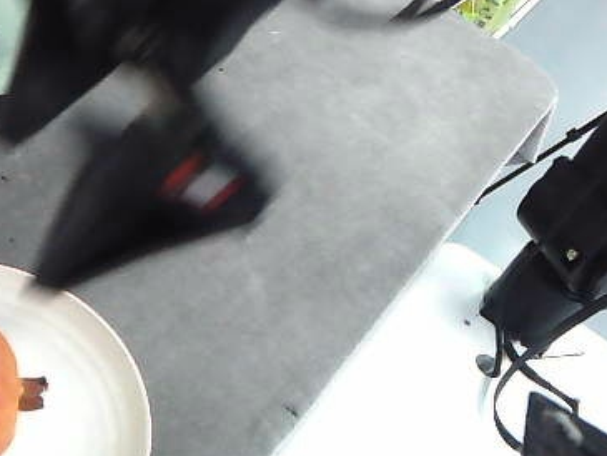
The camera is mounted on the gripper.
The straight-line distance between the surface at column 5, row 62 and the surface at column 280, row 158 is 22.7 cm.
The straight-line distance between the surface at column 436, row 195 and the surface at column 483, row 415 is 22.1 cm.
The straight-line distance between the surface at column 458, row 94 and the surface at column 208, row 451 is 51.9 cm.
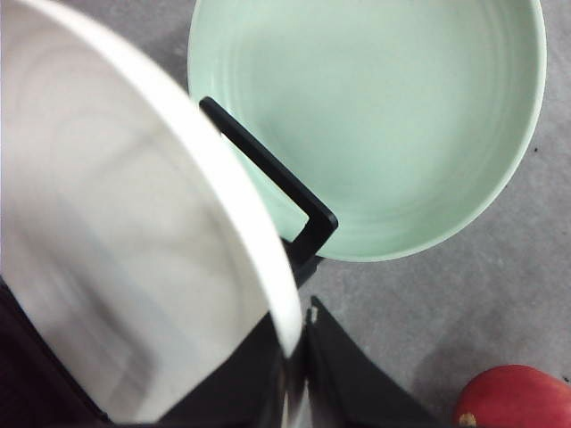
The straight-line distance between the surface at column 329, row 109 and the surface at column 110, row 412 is 20.2 cm.
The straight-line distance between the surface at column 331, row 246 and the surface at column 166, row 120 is 17.7 cm.
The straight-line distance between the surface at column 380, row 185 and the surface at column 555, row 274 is 17.6 cm.
